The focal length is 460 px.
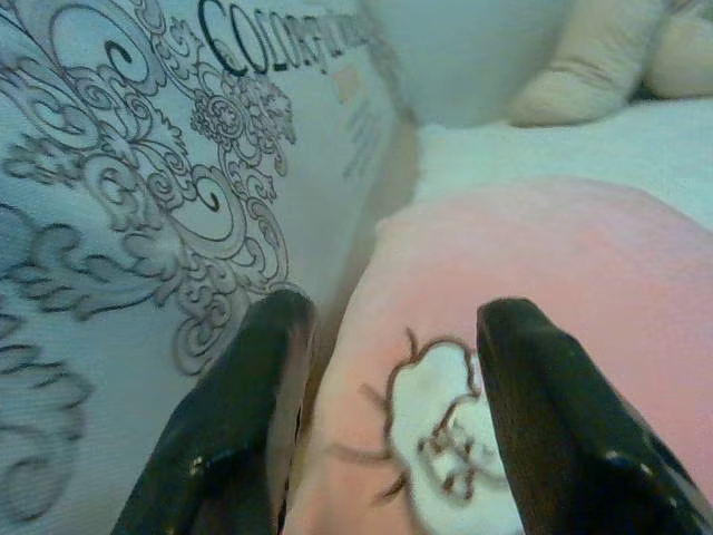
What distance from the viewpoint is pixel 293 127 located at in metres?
0.400

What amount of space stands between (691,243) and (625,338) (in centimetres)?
11.0

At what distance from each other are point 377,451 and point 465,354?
0.189 feet

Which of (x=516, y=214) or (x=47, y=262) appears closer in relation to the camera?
(x=47, y=262)

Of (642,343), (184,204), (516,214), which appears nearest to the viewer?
(642,343)

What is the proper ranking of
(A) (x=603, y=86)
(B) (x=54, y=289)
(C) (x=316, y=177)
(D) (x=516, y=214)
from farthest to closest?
(A) (x=603, y=86) → (C) (x=316, y=177) → (D) (x=516, y=214) → (B) (x=54, y=289)

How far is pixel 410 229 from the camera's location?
321mm

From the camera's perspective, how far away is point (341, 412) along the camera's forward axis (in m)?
0.190

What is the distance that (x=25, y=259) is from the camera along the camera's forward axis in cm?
15.2

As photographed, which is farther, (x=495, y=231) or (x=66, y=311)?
(x=495, y=231)

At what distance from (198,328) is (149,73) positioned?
0.453 feet

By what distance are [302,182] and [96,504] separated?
28.2cm

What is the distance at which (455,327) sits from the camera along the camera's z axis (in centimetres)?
21.4

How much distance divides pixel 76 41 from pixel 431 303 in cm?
20.3

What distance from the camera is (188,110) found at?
0.262m

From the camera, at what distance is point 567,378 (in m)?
0.068

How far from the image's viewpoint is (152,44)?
0.247 meters

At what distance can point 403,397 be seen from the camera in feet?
0.620

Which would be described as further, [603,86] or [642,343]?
[603,86]

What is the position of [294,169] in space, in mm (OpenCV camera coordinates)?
(-54, -82, 379)

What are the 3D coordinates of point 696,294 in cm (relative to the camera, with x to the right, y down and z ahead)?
(16.6, 1.3, 22.1)

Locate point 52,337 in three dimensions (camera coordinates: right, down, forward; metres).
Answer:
(-0.105, 0.024, 0.155)

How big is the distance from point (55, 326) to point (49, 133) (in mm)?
76
